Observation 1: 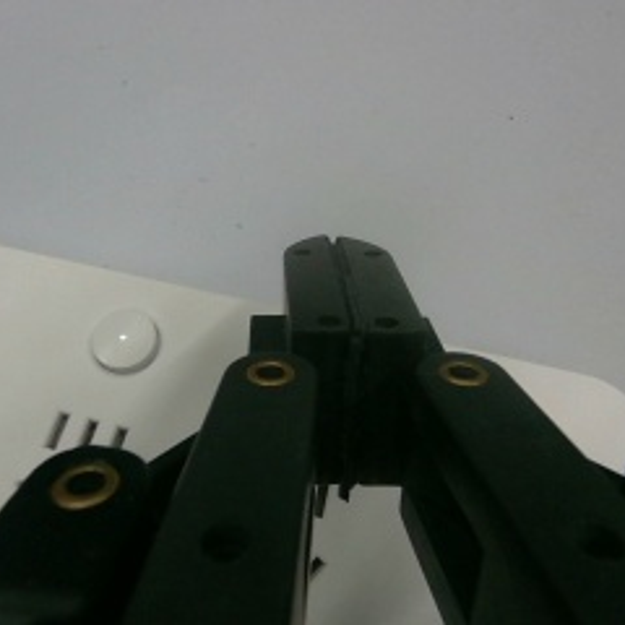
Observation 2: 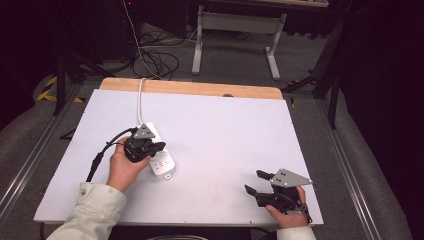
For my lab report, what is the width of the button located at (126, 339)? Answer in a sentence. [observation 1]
The real-world width of the button located at (126, 339) is close to 1.4 cm.
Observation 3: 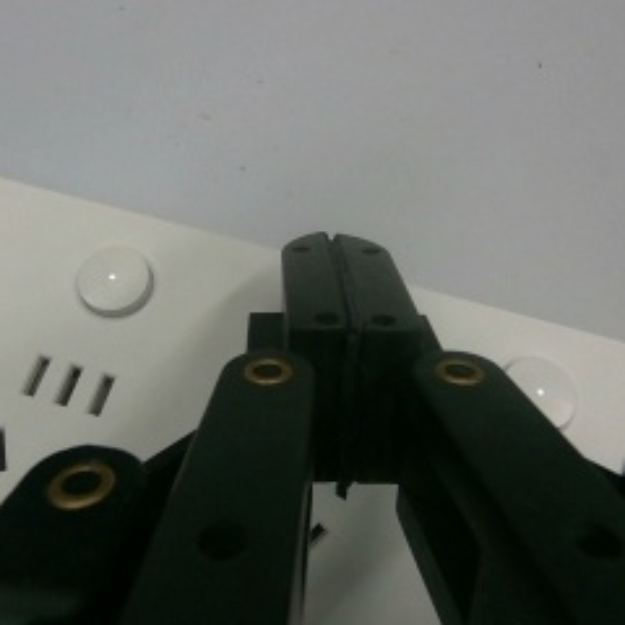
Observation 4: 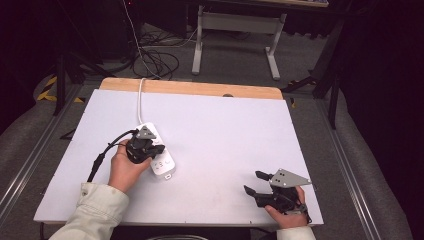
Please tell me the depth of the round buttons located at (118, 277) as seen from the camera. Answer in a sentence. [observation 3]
The photo places the round buttons located at (118, 277) at a depth of 11.2 cm.
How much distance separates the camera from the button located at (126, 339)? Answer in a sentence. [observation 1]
The button located at (126, 339) appears at a camera distance of 12.3 cm.
